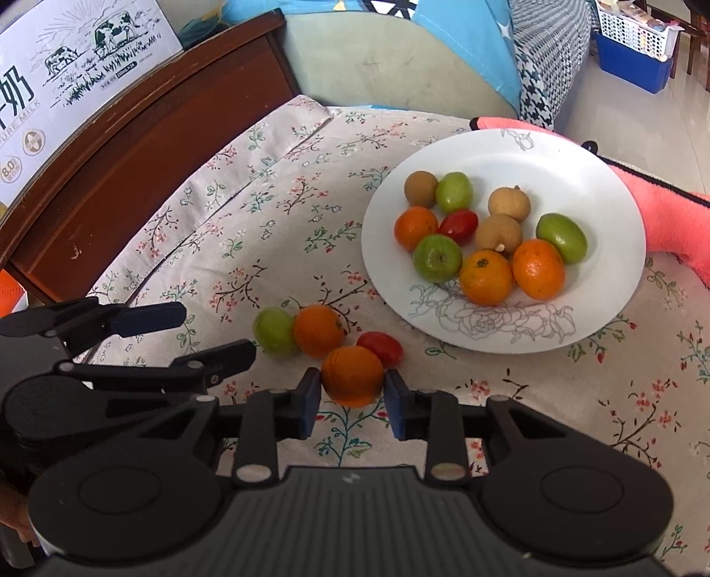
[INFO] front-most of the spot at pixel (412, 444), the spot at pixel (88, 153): The spot at pixel (412, 444).
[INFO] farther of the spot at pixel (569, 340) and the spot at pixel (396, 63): The spot at pixel (396, 63).
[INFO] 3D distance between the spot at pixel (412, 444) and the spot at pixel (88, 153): 0.388 m.
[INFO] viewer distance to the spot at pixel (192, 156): 0.353 m.
